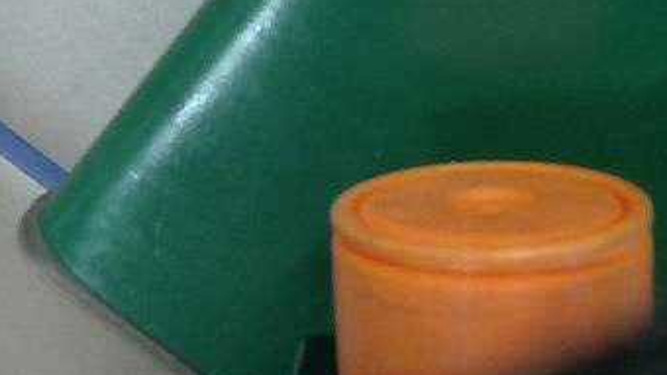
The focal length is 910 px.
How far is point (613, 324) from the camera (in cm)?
12.7
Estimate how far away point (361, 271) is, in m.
0.127
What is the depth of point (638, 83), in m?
0.168
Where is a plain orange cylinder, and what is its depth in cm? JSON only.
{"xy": [489, 275], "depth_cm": 12.0}
